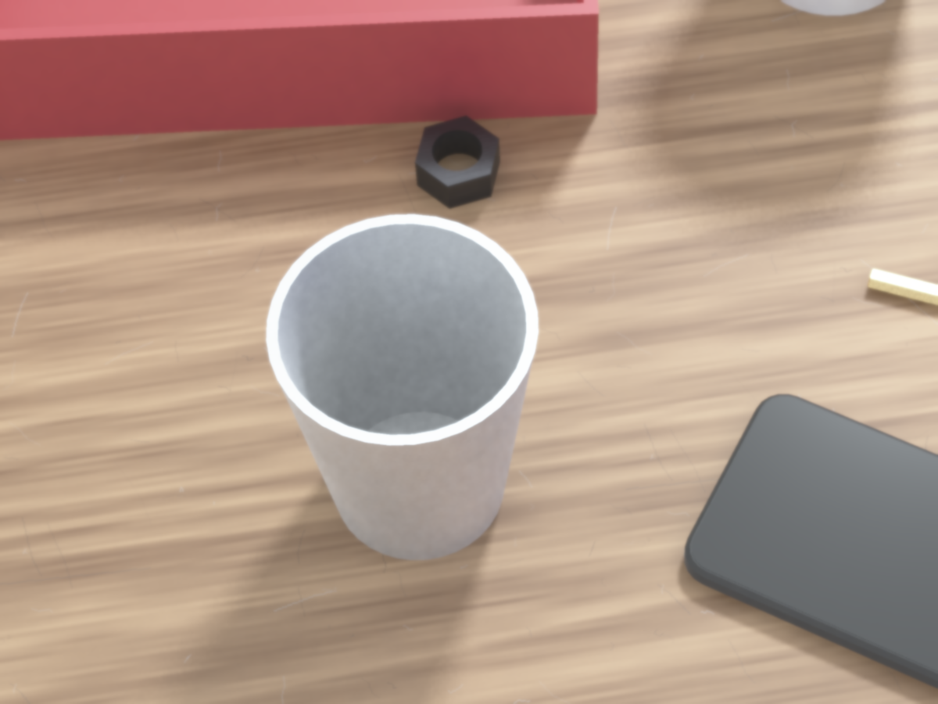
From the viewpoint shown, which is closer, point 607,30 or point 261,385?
point 261,385

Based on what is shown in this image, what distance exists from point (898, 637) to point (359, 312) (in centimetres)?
18.6

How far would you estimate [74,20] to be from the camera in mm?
857

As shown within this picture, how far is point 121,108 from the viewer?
0.82 meters

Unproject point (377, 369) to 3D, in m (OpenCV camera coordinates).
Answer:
(-0.028, 0.005, 0.747)

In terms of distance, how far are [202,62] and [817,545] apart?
256 mm

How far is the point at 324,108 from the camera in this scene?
2.704 feet

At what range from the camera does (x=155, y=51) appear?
79.6 cm

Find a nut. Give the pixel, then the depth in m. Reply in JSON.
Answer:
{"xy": [453, 143], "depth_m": 0.819}

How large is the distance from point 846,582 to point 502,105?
0.21m

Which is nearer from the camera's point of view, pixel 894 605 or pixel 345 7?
pixel 894 605

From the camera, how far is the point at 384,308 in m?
0.73

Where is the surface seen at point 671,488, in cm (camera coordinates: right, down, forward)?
(6.3, 4.2, 75.5)

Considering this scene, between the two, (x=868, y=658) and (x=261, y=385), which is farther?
(x=261, y=385)

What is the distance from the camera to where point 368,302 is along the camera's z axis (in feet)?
2.37

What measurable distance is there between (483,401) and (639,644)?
88 millimetres

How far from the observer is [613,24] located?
2.794 feet

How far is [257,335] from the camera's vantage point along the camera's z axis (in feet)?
2.59
